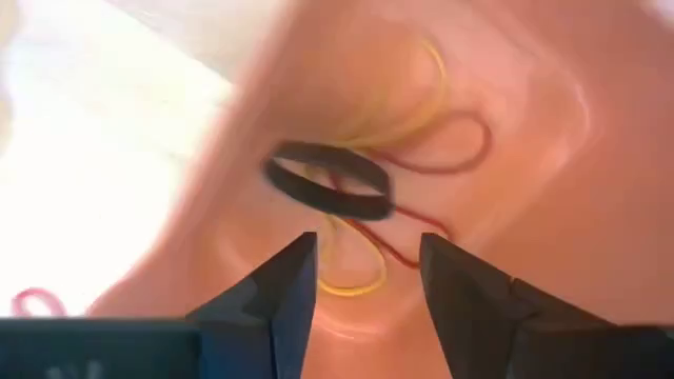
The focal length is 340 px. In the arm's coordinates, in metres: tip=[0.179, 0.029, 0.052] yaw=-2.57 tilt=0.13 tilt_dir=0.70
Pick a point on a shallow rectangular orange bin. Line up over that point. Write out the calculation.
Shallow rectangular orange bin: at (509, 91)
Going straight down, the gripper lands at: (374, 181)
Error right in the picture ~ 0.055 m
Error up in the picture ~ 0.042 m
Picture right, in the arm's axes = (cos(yaw), sin(yaw)) = (cos(-2.57), sin(-2.57)) = (-0.841, -0.541)
Picture up, in the arm's axes = (-sin(yaw), cos(yaw)) = (0.541, -0.841)
Move = error right * picture right + error up * picture up = 0.055 * (-0.841, -0.541) + 0.042 * (0.541, -0.841) = (-0.024, -0.065) m
Goal = tip + move = (0.179, 0.029) + (-0.024, -0.065) = (0.155, -0.036) m
Distance to move = sqrt((-0.024)**2 + (-0.065)**2) = 0.069 m
Already lined up (within 0.02 m)? 0.069 >= 0.02, so no
